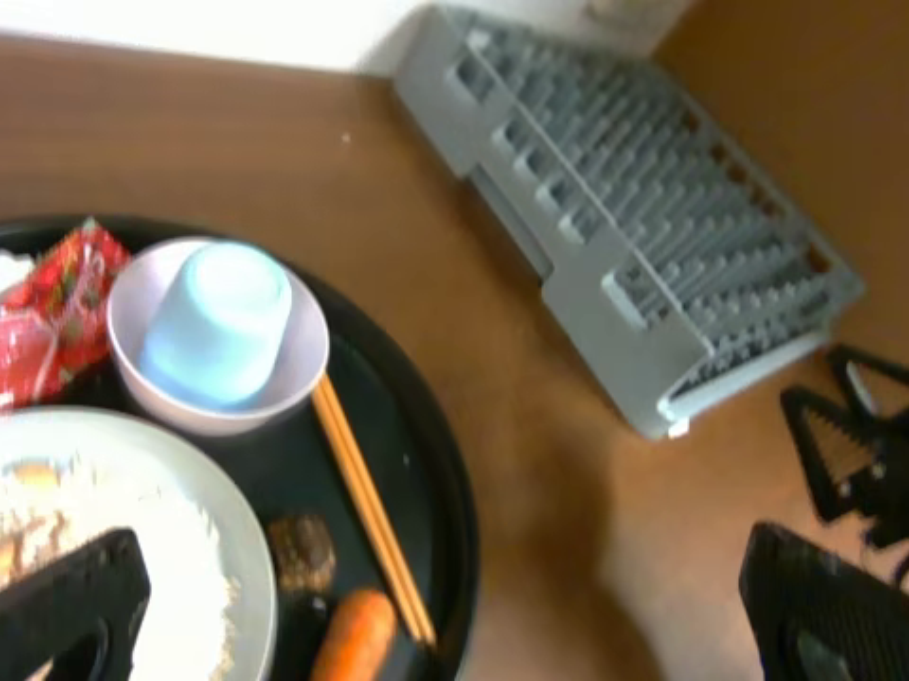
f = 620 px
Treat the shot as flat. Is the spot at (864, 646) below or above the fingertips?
below

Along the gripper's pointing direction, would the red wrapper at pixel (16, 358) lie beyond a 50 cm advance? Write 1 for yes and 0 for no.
0

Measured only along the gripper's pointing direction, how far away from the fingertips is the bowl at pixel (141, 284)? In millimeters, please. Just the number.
247

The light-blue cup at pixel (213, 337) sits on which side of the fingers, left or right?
left

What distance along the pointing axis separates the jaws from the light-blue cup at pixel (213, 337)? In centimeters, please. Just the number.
20.2

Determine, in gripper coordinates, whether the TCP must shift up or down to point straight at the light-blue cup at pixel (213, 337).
down

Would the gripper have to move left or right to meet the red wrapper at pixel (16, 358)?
left

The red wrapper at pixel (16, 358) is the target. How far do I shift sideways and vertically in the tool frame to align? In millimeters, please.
left 218 / down 70

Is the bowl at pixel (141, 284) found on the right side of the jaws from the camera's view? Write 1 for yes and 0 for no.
0

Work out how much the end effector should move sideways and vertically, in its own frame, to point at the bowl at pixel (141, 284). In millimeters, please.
left 170 / down 49

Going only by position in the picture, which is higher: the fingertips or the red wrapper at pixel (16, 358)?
the red wrapper at pixel (16, 358)

